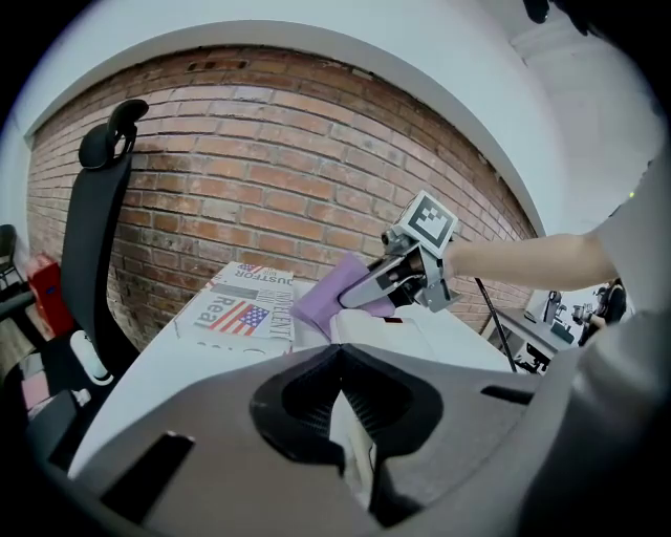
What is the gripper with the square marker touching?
Soft purple material
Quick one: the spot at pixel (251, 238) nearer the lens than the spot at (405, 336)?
No.
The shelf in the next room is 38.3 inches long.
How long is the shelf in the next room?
The shelf in the next room is 38.3 inches long.
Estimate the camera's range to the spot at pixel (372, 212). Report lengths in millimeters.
It's about 465mm away.
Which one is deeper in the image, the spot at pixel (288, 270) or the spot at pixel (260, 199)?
The more distant is the spot at pixel (288, 270).
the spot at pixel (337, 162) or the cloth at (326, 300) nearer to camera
That would be the cloth at (326, 300).
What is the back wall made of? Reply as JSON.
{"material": "brick"}
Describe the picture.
A fisheye view shows a gripper with a square marker handling purple material on a white table, with a flag-printed box, a black office chair and a brick wall around it.
